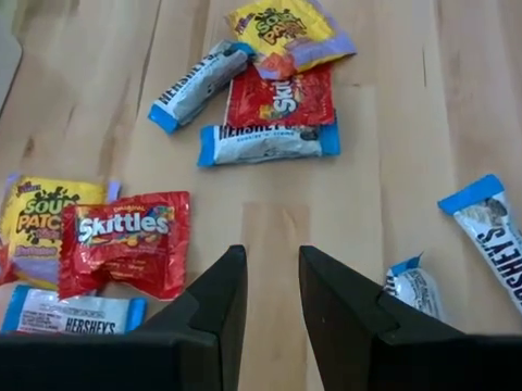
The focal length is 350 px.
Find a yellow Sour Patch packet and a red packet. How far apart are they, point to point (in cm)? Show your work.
Yellow Sour Patch packet: at (26, 242), depth ≈ 22.2 cm
Red packet: at (289, 102), depth ≈ 23.5 cm
Gap in the image plane ≈ 19.2 cm
Depth gap = 23.5 - 22.2 = 1.3 cm
Total distance = √(gap in the image plane² + depth gap²) = √(19.2² + 1.3²) = 19.2 cm
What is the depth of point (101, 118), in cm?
27.0
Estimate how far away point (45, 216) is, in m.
0.230
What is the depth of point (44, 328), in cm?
21.2
